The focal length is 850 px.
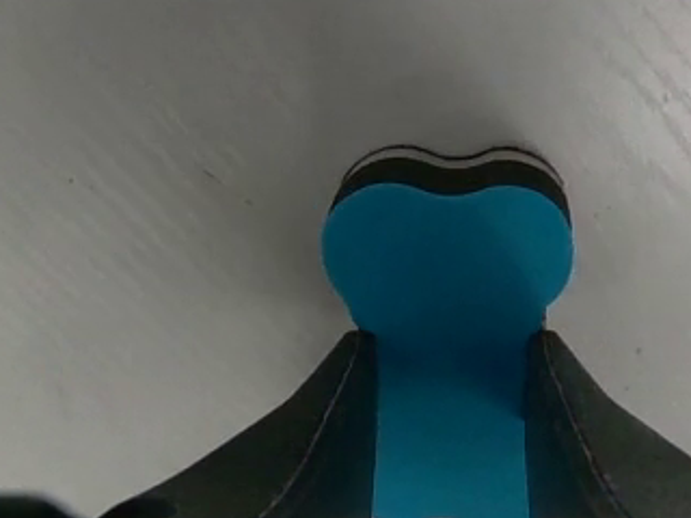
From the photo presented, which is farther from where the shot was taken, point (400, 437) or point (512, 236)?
point (400, 437)

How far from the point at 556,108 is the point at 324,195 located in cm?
4.3

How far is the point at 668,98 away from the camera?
0.444 feet

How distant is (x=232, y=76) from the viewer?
145mm

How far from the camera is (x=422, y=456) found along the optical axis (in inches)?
6.16

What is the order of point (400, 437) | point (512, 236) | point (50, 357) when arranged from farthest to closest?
point (50, 357)
point (400, 437)
point (512, 236)

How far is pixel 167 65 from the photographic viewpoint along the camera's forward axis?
0.145 metres

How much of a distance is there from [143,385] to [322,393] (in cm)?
7.7

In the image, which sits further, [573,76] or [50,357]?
[50,357]

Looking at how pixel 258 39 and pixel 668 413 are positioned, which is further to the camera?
pixel 668 413

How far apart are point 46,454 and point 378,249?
0.097m

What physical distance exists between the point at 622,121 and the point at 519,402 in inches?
2.07

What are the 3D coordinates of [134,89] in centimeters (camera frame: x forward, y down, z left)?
(14.8, -2.9, 3.5)

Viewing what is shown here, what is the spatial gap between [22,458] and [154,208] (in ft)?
0.233

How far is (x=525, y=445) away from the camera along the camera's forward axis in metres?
0.141

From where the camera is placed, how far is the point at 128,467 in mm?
190

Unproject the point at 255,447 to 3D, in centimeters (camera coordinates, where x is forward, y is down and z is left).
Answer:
(9.4, 2.1, 1.0)

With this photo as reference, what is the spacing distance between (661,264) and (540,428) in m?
0.055

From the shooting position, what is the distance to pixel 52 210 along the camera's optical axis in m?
0.161

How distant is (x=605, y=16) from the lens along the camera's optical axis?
13.1cm

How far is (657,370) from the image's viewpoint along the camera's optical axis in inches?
6.33

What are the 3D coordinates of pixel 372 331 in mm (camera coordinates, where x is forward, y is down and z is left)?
(142, 12, -5)

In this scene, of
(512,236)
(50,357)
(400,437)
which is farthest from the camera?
(50,357)
